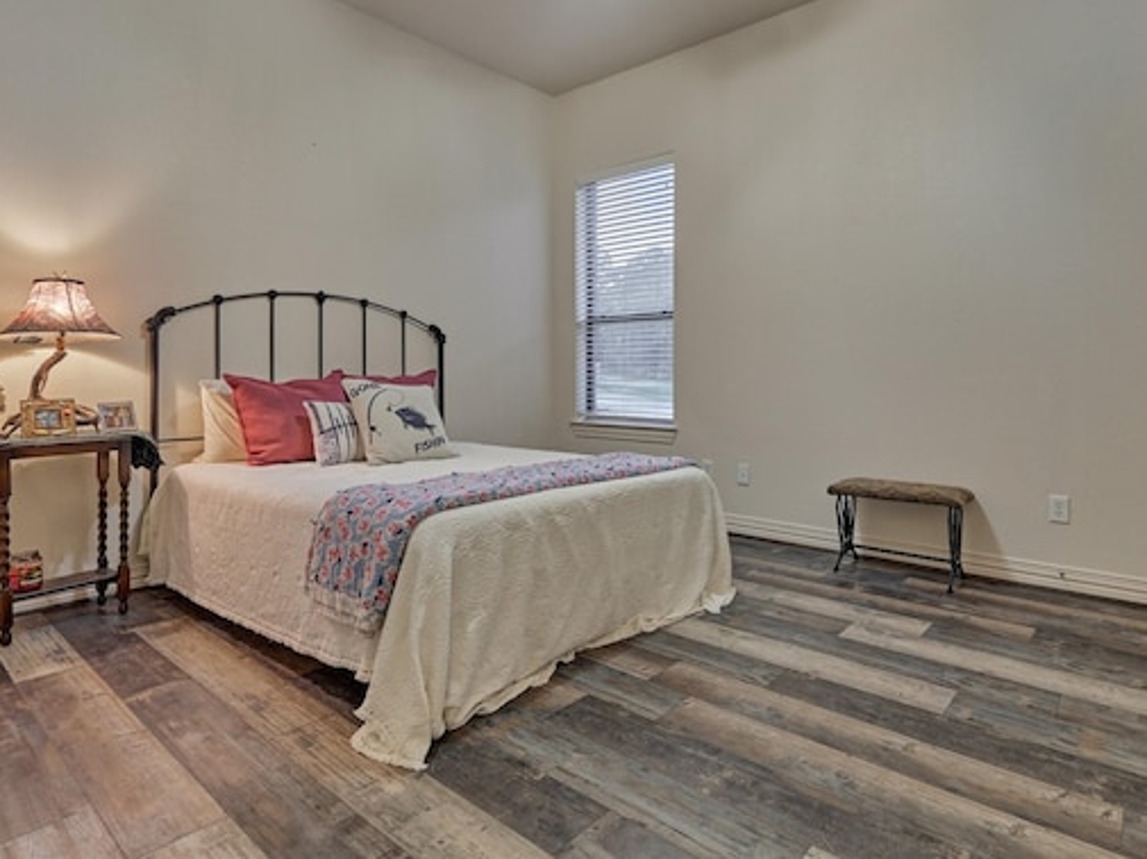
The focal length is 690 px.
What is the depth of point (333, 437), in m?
3.094
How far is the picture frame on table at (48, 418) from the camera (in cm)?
263.9
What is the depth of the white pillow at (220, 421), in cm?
312.1
